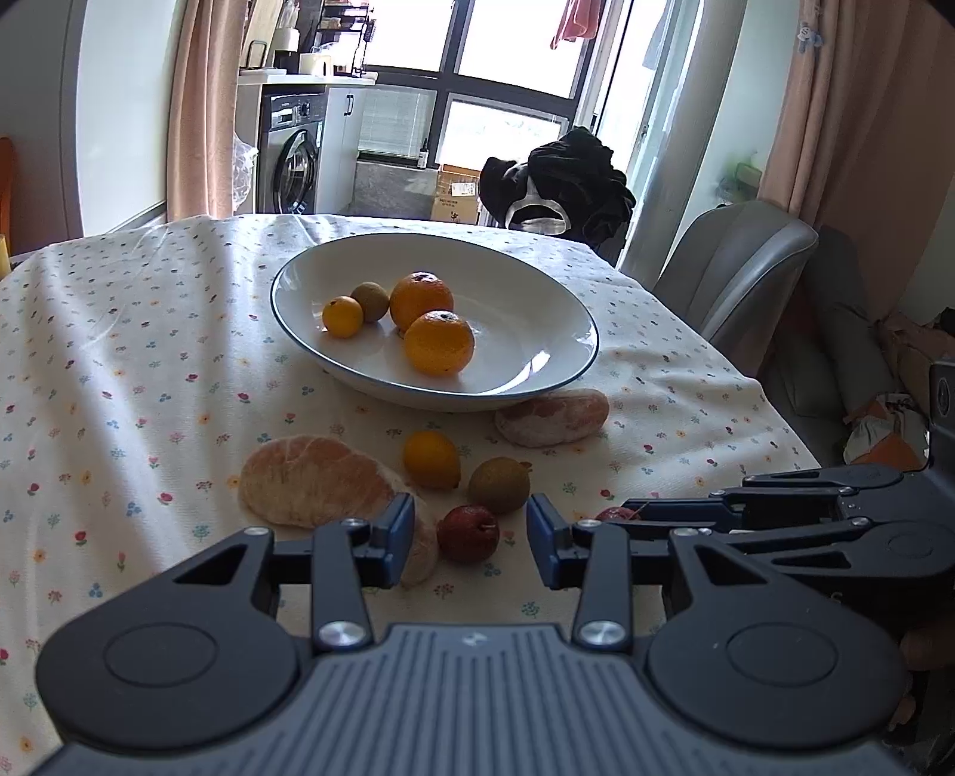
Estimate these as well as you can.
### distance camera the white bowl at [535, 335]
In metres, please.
about 0.307 m

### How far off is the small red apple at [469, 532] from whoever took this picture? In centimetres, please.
about 16.7 cm

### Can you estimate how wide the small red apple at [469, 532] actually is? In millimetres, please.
about 25 mm

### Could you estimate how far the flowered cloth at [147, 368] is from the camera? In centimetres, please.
about 21.5 cm

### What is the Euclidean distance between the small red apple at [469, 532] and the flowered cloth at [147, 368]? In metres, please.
about 0.212 m

